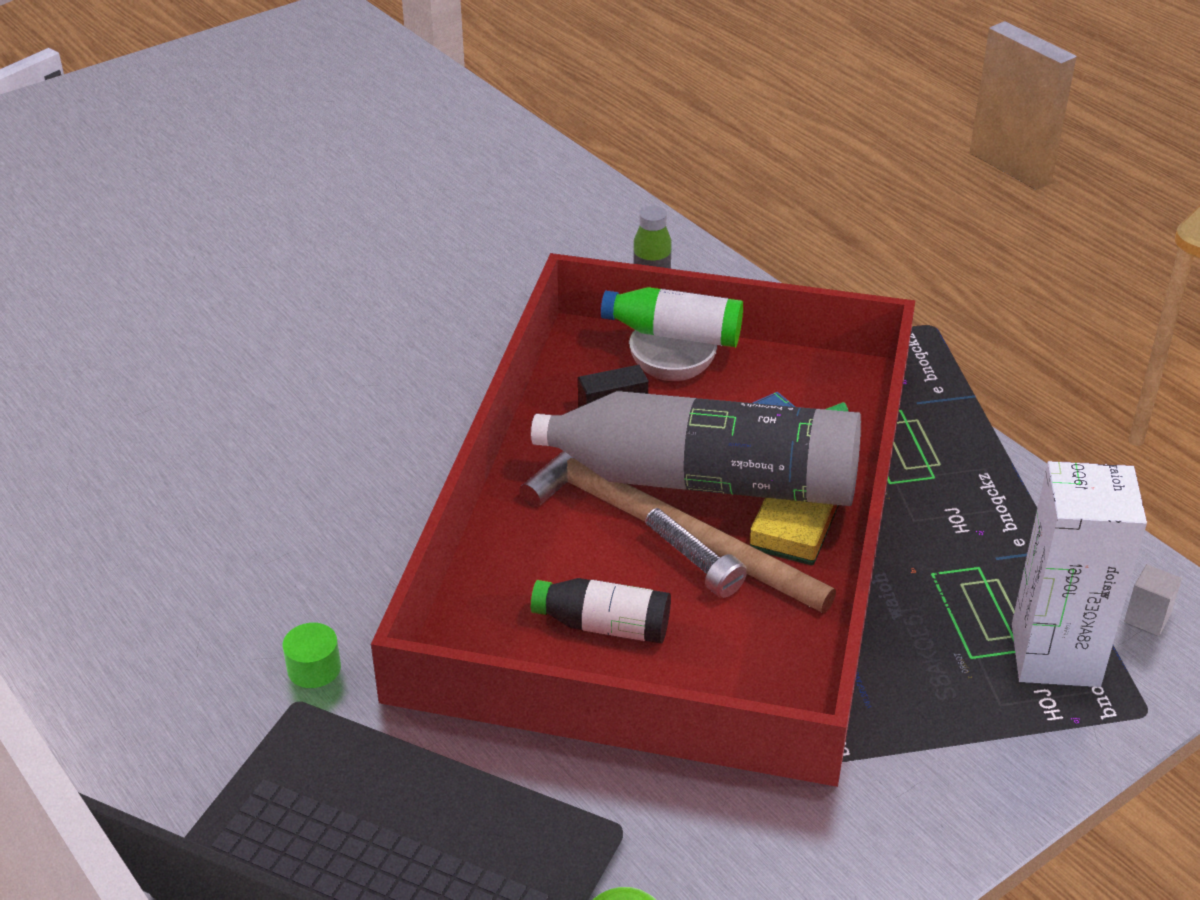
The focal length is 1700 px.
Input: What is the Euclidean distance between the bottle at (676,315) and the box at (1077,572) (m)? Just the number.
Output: 0.55
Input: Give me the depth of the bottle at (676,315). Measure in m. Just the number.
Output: 1.78
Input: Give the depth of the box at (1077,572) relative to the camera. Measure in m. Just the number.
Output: 1.40
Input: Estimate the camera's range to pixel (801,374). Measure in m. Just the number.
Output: 1.82
